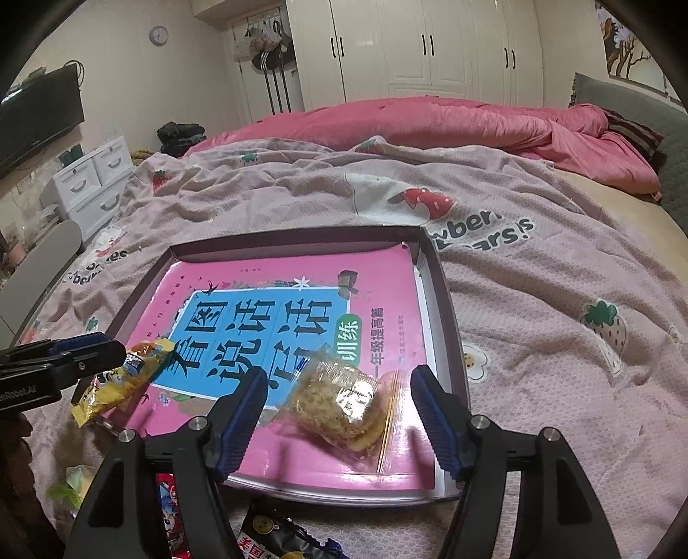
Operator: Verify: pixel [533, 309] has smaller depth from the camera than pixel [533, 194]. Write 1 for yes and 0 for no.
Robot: 1
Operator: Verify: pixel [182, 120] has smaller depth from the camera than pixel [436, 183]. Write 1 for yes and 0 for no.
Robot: 0
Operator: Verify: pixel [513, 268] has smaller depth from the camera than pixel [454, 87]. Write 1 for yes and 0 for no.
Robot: 1
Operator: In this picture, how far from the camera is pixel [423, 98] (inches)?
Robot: about 38.6 inches
